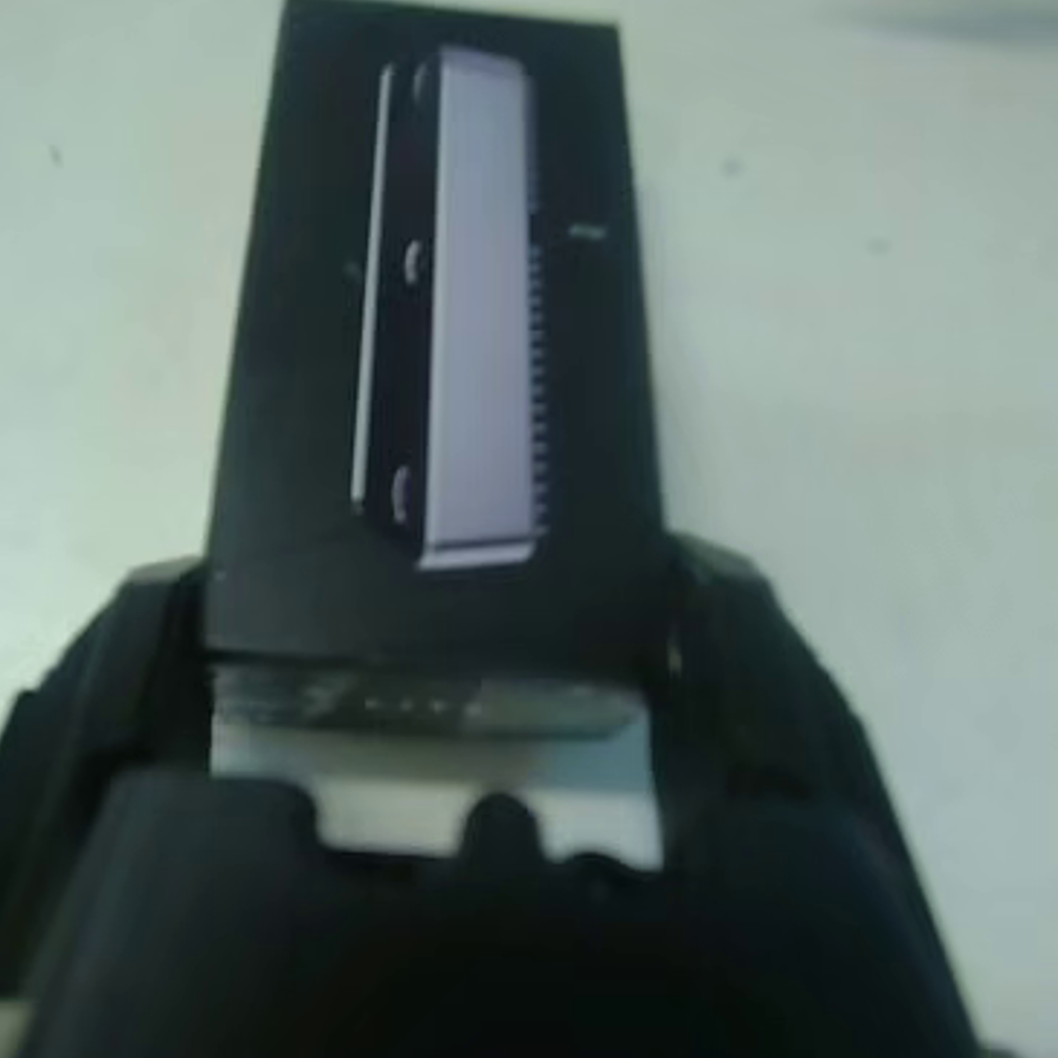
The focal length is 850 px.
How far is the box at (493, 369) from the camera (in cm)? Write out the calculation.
Actual size ≈ 5.5 cm
Edges: (236, 356), (647, 378)
Size in the image = √((647 − 236)² + (378 − 356)²) = 412 px
Distance = focal length × actual size ÷ size in the image = 850 × 5.5 ÷ 412 = 11.3 cm
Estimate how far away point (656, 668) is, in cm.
9.9
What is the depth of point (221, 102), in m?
0.153
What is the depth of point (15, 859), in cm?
6.6
